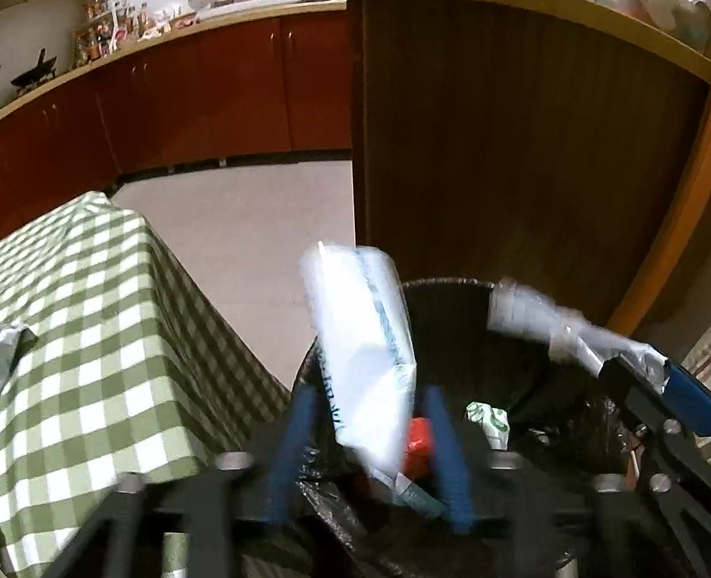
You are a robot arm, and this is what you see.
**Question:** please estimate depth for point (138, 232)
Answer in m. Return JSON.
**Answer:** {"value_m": 0.24}

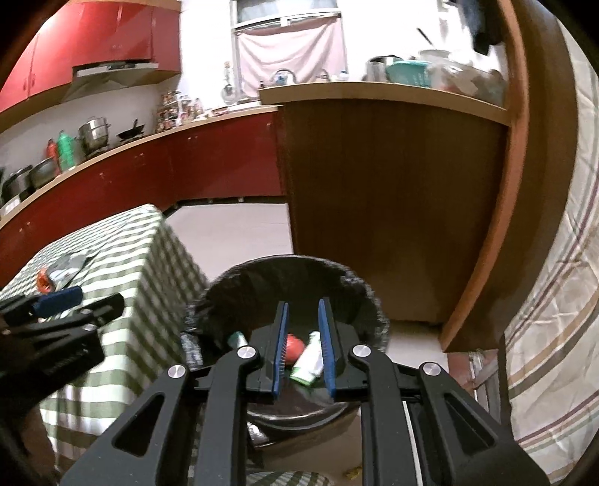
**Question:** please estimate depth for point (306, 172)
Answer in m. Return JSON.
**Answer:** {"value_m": 0.51}

